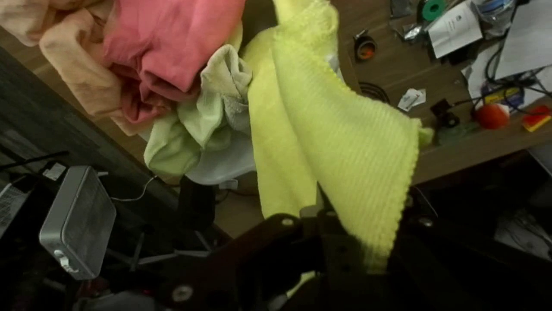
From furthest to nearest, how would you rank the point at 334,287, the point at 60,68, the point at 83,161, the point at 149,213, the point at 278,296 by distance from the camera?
the point at 149,213
the point at 83,161
the point at 60,68
the point at 278,296
the point at 334,287

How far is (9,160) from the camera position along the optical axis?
5.950 ft

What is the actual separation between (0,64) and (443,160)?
1878mm

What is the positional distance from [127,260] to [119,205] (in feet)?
2.016

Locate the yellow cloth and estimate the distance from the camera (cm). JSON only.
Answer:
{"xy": [353, 151], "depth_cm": 12.2}

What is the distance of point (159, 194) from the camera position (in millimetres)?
2168

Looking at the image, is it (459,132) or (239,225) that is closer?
(459,132)

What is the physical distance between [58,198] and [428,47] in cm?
189.4

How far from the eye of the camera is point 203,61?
0.325m

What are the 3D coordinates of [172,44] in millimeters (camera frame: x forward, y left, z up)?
(314, 104, 112)

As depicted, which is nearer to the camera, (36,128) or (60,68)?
(60,68)

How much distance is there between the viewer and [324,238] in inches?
4.07

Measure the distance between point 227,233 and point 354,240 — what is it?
1257 mm

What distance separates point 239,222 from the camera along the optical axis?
1254 millimetres

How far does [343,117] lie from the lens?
0.131 meters

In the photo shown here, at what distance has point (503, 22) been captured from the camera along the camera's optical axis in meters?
0.700

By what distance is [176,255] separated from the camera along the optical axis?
107.04 inches

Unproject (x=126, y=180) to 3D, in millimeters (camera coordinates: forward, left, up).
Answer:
(2039, 973, -150)
